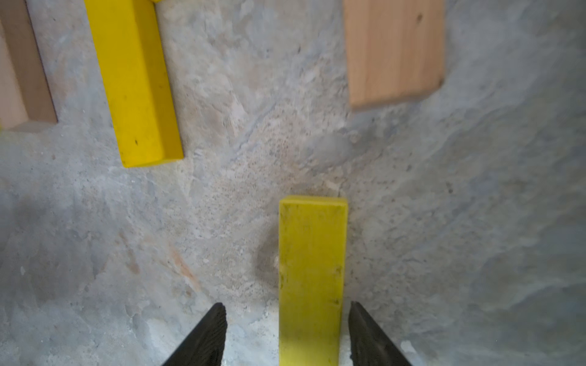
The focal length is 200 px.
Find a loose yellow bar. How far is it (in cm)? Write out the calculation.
Location: (312, 269)
Opposite edges: (279, 280), (344, 281)
Size in the image = sqrt((344 - 279)^2 + (281 - 280)^2) = 65 px
True size ≈ 2.8 cm
Depth = focal length * true size / size in the image = 200 * 2.8 / 65 = 8.6 cm
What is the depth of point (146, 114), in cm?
10.3
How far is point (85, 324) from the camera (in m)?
0.174
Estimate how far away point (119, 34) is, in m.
0.100
